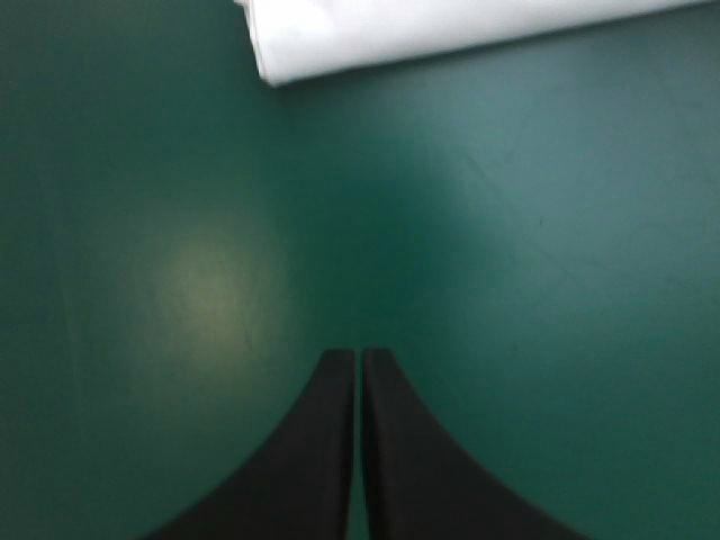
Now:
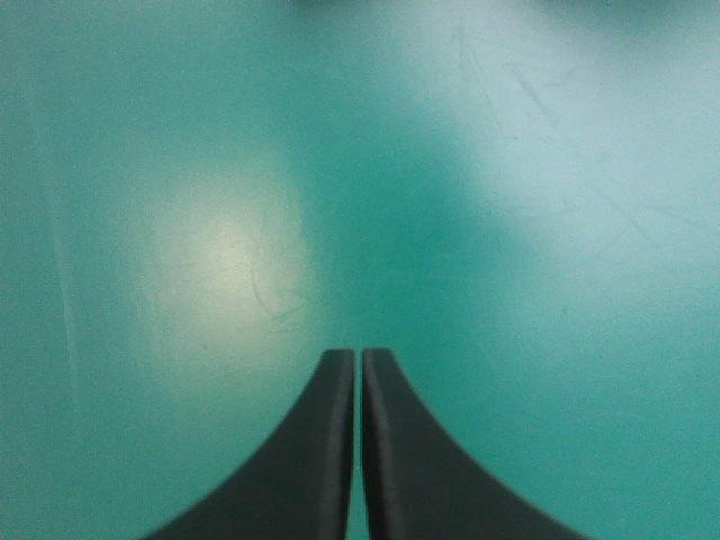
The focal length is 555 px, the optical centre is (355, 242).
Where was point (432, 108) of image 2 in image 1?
[396, 179]
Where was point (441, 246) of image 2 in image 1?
[405, 297]
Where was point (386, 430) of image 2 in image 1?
on the gripper
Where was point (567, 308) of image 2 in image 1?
[513, 349]
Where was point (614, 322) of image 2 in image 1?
[553, 360]
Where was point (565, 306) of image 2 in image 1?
[511, 347]
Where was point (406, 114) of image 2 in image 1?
[374, 184]
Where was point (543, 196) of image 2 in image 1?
[491, 254]
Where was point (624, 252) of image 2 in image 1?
[559, 301]
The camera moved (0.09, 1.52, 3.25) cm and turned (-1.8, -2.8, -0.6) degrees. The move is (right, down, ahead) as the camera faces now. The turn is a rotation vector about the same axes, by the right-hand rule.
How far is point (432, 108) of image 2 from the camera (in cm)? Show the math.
Same point in image 1: (396, 179)
Lens distortion: small
Without the rotation = (396, 179) rotated by (1.8, 2.8, 0.6) degrees = (424, 161)
Disparity in y = 161 − 108 = 53 px
Pixels from centre = 161 − 242 = -81 px
Depth = (focal length × move down − pixels from centre × move ahead) ÷ disparity = (555 × 1.52 − (-81) × 3.25) ÷ 53 = (843.6 − (-263.25)) ÷ 53 = 1106.85 ÷ 53 = 20.9 cm
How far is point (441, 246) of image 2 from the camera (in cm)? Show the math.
Same point in image 1: (405, 297)
Lens distortion: small
Without the rotation = (405, 297) rotated by (1.8, 2.8, 0.6) degrees = (432, 280)
Disparity in y = 280 − 246 = 34 px
Pixels from centre = 280 − 242 = 38 px
Depth = (focal length × move down − pixels from centre × move ahead) ÷ disparity = (555 × 1.52 − 38 × 3.25) ÷ 34 = (843.6 − 123.5) ÷ 34 = 720.1 ÷ 34 = 21.2 cm
